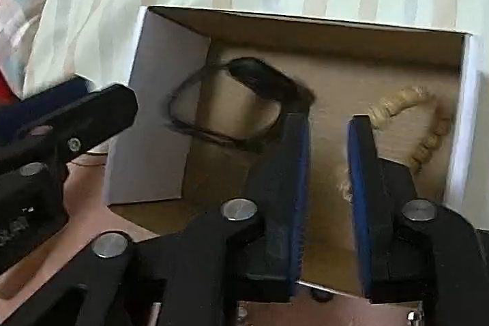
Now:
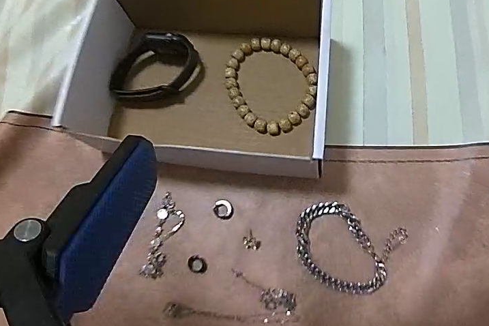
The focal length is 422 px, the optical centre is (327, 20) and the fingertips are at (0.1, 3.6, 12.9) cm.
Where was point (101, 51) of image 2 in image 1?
[169, 80]
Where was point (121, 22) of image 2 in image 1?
[190, 42]
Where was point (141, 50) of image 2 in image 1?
[221, 78]
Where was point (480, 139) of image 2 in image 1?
out of view
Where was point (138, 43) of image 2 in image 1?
[216, 65]
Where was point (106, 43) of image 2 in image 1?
[173, 69]
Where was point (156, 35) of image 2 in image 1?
[239, 61]
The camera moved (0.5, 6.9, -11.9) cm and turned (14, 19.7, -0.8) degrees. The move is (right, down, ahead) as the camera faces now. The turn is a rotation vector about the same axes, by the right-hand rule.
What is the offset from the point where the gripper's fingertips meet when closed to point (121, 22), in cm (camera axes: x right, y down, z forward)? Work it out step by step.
Match in image 1: (190, 42)
Lens distortion: noticeable, but triangulation still works here
Corrected for the turn = (190, 42) rotated by (-14, -19.7, 0.8) degrees = (-14, 163)
Parallax in y = 163 - 22 = 141 px
Pixels from centre = 163 - 20 = 143 px
Depth = (focal length * move down - pixels from centre * move ahead) / parallax = (422 * 6.9 - 143 * (-11.9)) / 141 = (2911.8 - (-1701.7)) / 141 = 4613.5 / 141 = 32.7 cm
Right of the camera: about -17.5 cm
Down from the camera: about 0.2 cm
From the fingertips = (right, down, depth) - fingertips = (-17.5, 0.2, 32.7) - (0.1, 3.6, 12.9) = (-17.6, -3.4, 19.8) cm
Between the fingers? no
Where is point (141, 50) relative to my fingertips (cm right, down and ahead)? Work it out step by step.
Match in image 1: (221, 78)
Lens distortion: noticeable, but triangulation still works here
Corrected for the turn = (221, 78) rotated by (-14, -19.7, 0.8) degrees = (26, 208)
Parallax in y = 208 - 50 = 158 px
Pixels from centre = 208 - 20 = 188 px
Depth = (focal length * move down - pixels from centre * move ahead) / parallax = (422 * 6.9 - 188 * (-11.9)) / 158 = (2911.8 - (-2237.2)) / 158 = 5149 / 158 = 32.6 cm
Right of the camera: about -15.5 cm
Down from the camera: about 2.5 cm
From the fingertips = (right, down, depth) - fingertips = (-15.5, 2.5, 32.6) - (0.1, 3.6, 12.9) = (-15.6, -1.1, 19.7) cm
Between the fingers? no
